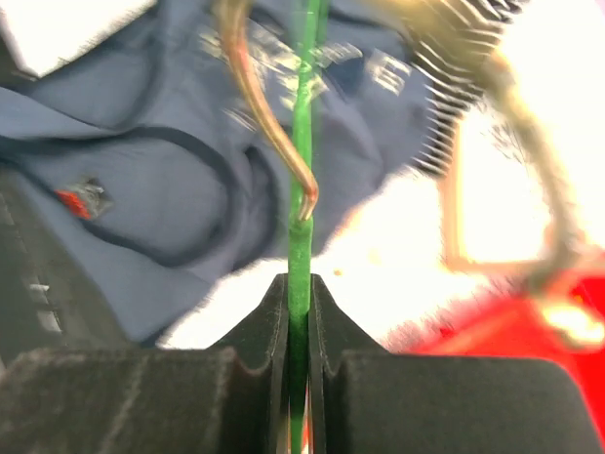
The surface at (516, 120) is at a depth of 485 millimeters.
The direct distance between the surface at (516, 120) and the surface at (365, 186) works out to 263 millimeters.
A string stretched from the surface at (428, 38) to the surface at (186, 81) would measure 241 millimeters.
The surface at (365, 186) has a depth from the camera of 365 millimeters.
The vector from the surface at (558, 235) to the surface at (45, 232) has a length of 586 millimeters.
